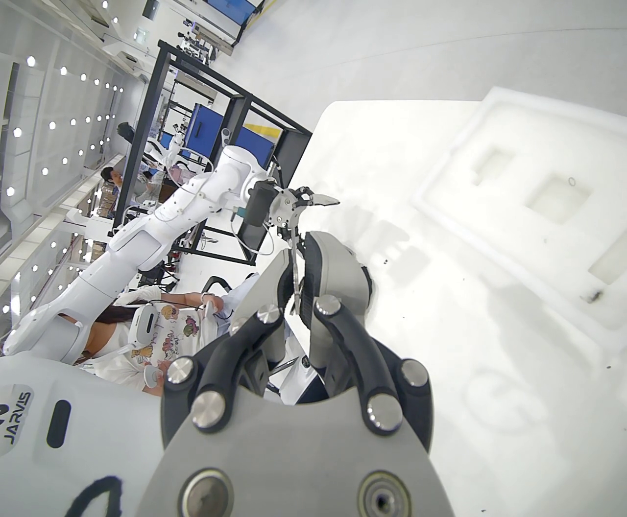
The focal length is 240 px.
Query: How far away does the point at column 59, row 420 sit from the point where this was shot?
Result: 29.7 cm
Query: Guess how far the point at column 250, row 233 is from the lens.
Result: 144.0 cm
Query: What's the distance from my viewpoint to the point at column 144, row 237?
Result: 50.4 cm
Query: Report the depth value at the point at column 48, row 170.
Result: 429.0 cm
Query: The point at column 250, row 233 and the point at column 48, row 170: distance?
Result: 572.2 cm
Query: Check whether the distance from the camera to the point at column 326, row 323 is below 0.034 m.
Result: no
